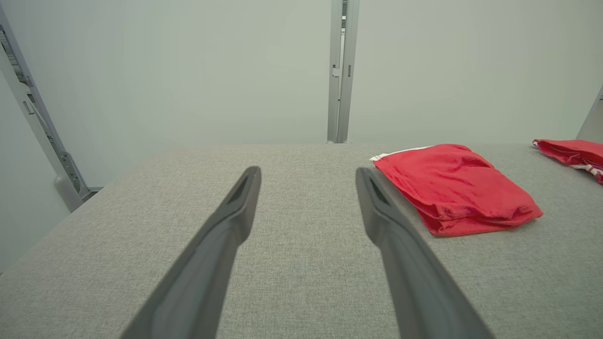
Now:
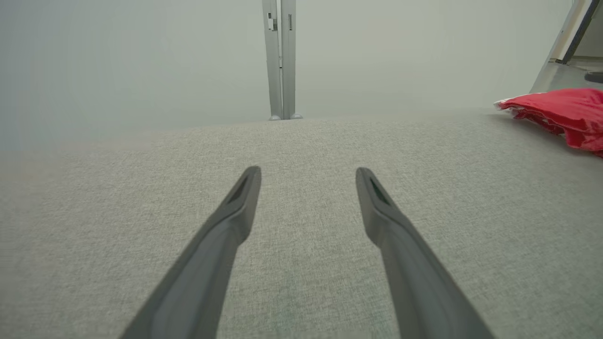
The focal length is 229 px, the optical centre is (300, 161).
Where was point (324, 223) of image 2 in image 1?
hidden
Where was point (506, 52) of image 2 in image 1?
[548, 97]
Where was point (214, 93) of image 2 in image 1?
[285, 120]
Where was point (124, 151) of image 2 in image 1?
[242, 154]
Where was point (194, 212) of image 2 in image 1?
[293, 187]
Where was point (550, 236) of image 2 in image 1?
[519, 225]
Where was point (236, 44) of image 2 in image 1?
[307, 85]
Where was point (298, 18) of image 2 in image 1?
[356, 68]
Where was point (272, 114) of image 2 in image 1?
[328, 139]
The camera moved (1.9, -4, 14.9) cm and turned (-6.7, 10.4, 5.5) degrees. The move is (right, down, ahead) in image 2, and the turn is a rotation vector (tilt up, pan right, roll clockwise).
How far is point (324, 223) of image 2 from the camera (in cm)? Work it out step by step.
Match in image 1: hidden, so can't triangulate
Estimated depth ≈ 18.5 cm
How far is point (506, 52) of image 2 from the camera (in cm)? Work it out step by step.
Match in image 1: (548, 97)
Lens distortion: too large to triangulate
Estimated depth ≈ 72.8 cm
